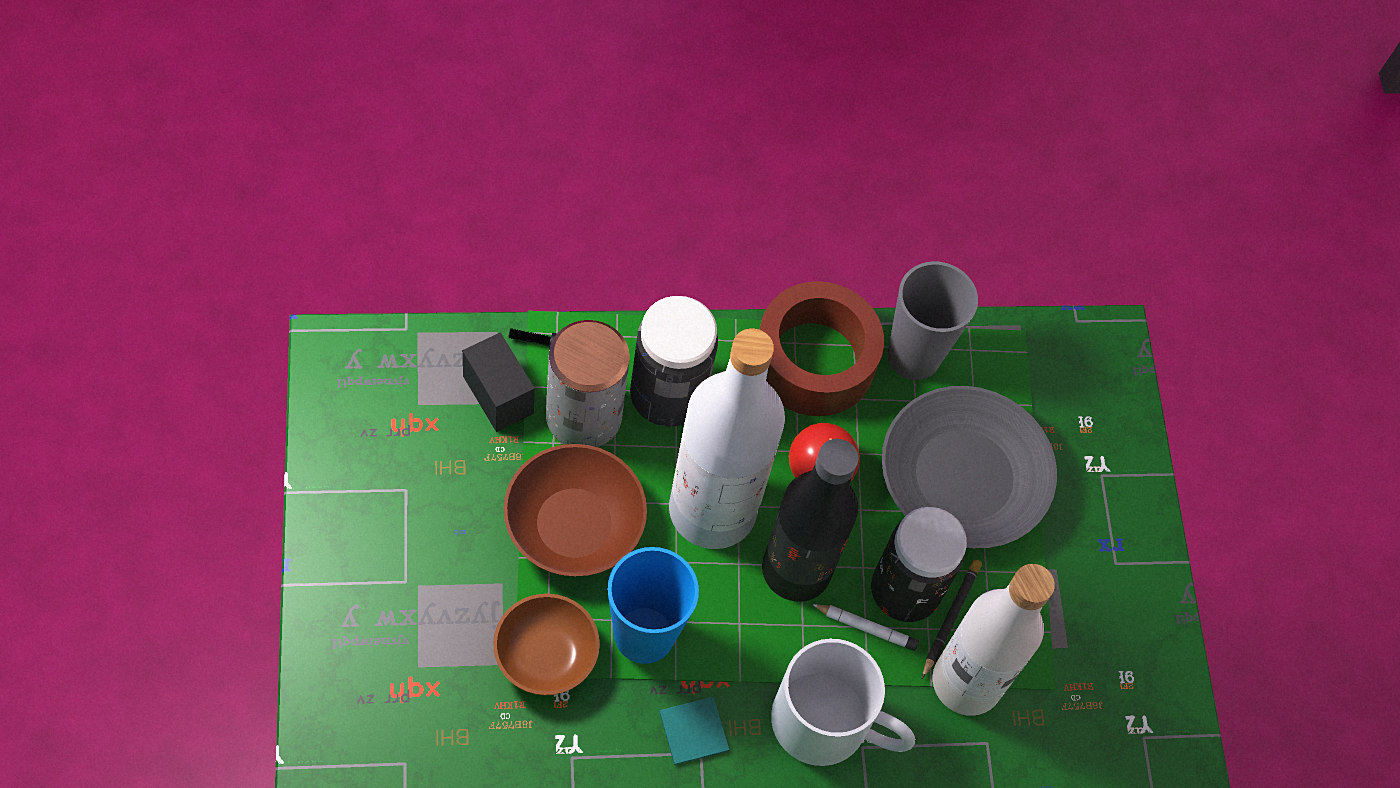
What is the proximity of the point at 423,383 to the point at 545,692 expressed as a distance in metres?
0.309

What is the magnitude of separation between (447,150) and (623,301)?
35.1 cm

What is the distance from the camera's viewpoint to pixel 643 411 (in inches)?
68.13

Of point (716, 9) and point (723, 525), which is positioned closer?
point (723, 525)

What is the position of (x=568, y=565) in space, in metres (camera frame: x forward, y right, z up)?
(1.667, -0.110, -0.143)

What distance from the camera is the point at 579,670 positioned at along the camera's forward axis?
1629 millimetres

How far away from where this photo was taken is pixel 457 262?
282.0 centimetres

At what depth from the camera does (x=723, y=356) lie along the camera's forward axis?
1.780 metres

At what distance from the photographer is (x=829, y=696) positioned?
164.6cm

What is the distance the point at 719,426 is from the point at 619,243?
1.369 meters

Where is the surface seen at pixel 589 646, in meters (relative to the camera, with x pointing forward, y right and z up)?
(1.635, -0.090, -0.206)

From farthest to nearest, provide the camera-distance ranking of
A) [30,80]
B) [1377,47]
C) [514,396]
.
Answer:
[1377,47]
[30,80]
[514,396]

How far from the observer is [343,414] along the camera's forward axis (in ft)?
5.657

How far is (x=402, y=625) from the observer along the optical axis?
164.6cm

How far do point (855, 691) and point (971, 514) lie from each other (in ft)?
0.640

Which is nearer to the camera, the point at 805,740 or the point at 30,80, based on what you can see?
the point at 805,740

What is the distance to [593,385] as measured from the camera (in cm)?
162.0

